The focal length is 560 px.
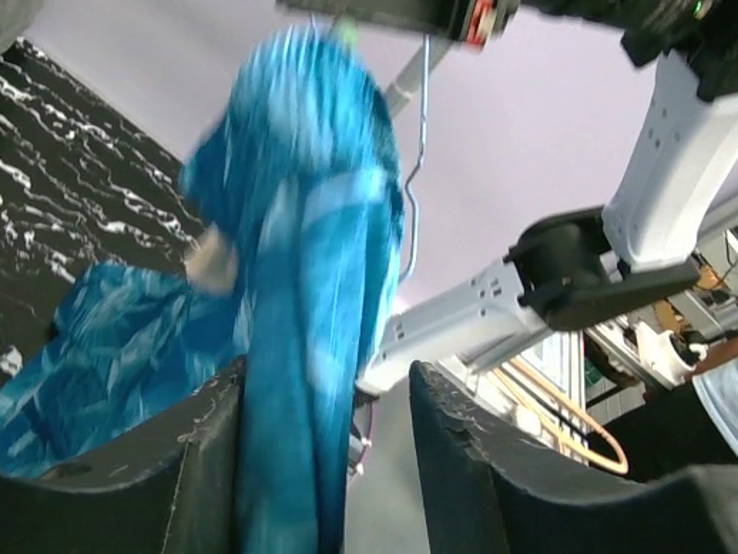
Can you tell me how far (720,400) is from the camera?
1241 mm

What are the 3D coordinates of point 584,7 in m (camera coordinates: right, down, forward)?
(0.103, -0.128, 0.272)

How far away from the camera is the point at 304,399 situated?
117 millimetres

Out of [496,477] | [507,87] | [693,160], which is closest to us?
[496,477]

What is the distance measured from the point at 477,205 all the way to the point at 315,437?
0.724 m

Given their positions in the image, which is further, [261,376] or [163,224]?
[163,224]

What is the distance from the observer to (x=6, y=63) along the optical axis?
72.2 centimetres

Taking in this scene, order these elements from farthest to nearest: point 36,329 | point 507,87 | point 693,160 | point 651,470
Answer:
point 651,470, point 507,87, point 36,329, point 693,160

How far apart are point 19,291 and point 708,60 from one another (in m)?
0.618

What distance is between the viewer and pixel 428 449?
0.117m

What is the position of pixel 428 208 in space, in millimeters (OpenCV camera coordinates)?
(86, -101, 832)

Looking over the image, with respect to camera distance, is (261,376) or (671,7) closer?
(261,376)

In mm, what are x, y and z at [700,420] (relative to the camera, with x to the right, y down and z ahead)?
(749, 327, 1268)

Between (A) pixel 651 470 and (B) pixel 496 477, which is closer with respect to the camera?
(B) pixel 496 477

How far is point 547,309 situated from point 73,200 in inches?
22.15

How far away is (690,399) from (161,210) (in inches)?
47.91

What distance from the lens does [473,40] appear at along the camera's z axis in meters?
0.255

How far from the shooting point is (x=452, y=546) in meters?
0.096

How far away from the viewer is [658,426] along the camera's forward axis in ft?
4.366

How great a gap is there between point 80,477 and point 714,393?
1.453 m

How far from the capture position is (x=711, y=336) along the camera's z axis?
3.074 feet

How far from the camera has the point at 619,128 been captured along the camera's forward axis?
0.701 meters

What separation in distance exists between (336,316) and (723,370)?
140.9cm
